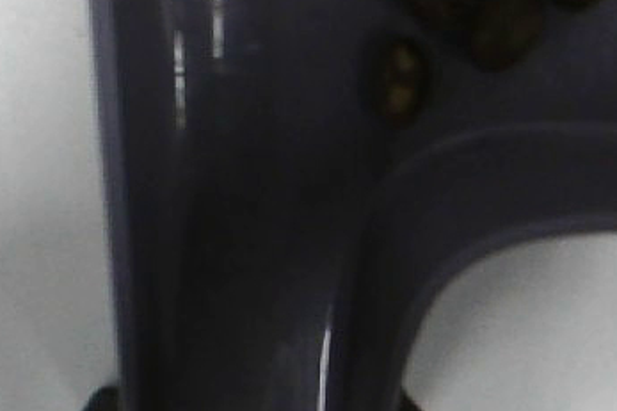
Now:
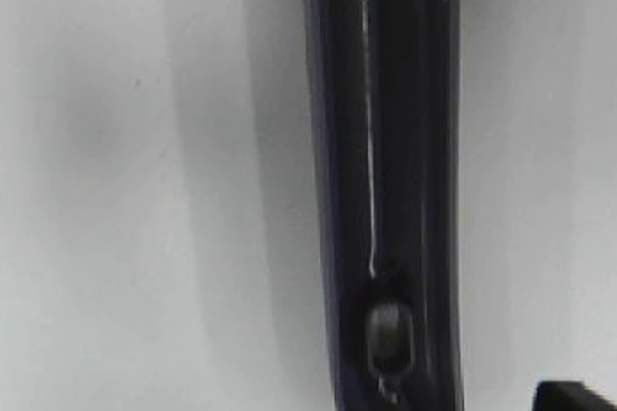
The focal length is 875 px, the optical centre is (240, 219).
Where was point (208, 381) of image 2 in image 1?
out of view
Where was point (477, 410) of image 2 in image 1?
out of view
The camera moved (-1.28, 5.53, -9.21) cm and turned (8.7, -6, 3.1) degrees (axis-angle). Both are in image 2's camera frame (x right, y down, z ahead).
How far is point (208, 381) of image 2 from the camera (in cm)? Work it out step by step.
In image 1: out of view, so can't triangulate
Estimated depth ~ 25.8 cm
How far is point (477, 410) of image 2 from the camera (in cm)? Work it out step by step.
In image 1: out of view, so can't triangulate
Estimated depth ~ 25.7 cm
